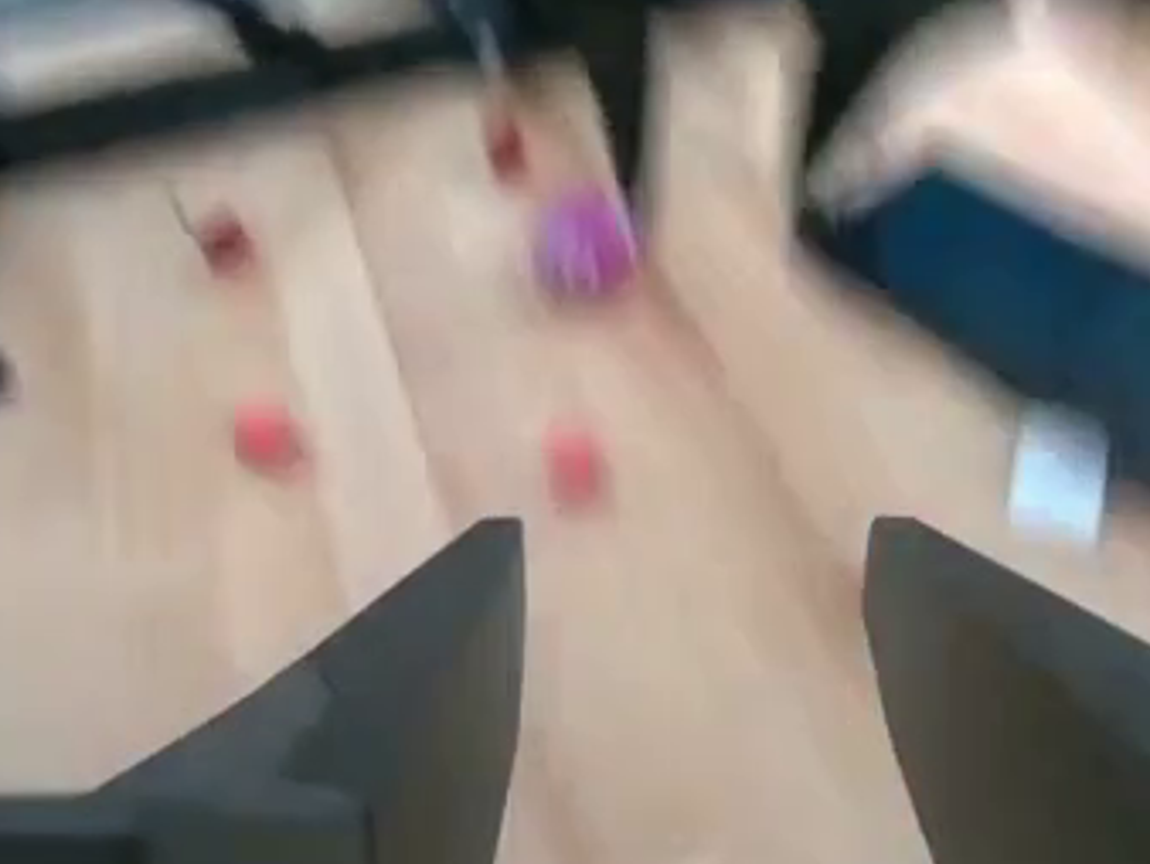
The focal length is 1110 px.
<question>Does a 10 cm opening suffice to grasp the ball across its width?</question>
<answer>Yes</answer>
